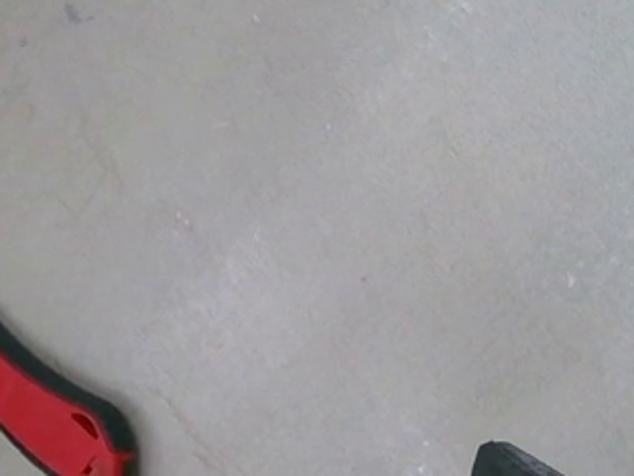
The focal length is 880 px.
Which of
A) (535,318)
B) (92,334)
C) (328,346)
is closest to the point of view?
(535,318)

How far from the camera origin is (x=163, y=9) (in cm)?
38.9

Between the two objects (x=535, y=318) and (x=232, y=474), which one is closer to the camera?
(x=535, y=318)

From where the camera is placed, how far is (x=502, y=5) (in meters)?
0.343

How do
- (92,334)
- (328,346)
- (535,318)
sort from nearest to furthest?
(535,318) < (328,346) < (92,334)

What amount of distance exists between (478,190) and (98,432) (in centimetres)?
18.2

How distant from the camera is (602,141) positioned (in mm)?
326

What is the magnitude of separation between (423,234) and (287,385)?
8.2 cm

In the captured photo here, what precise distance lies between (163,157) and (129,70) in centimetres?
4.4

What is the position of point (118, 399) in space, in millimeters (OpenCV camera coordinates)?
(-88, 72, 379)

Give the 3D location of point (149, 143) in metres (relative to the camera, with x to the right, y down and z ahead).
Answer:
(-0.074, -0.041, 0.386)

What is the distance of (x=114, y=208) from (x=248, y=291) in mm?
75

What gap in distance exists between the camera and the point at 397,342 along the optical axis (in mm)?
343

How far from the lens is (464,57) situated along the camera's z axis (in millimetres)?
346

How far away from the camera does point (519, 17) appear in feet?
1.116

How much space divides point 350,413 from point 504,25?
0.160 metres

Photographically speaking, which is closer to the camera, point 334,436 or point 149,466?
point 334,436

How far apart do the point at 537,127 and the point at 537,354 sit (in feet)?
0.276

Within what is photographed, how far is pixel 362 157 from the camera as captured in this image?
13.94 inches

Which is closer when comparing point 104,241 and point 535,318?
point 535,318

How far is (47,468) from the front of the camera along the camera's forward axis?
36.3cm

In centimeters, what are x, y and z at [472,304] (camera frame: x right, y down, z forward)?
(5.8, 2.6, 33.5)

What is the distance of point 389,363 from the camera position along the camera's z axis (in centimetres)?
34.3
